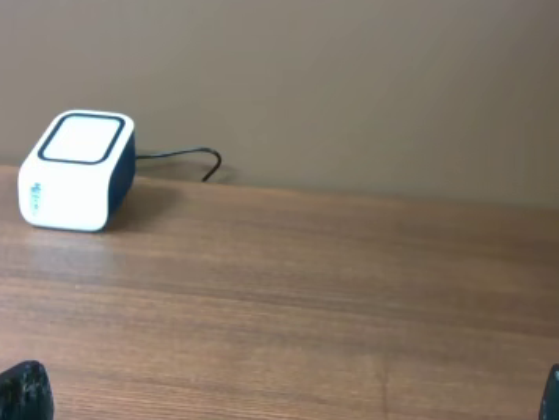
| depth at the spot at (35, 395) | 0.09 meters |
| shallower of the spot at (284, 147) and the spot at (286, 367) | the spot at (286, 367) |
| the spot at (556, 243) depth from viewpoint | 0.56 meters |
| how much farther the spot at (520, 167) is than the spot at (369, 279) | 0.15 meters |
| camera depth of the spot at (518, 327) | 0.42 meters |
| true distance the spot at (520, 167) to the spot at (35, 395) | 0.64 meters |
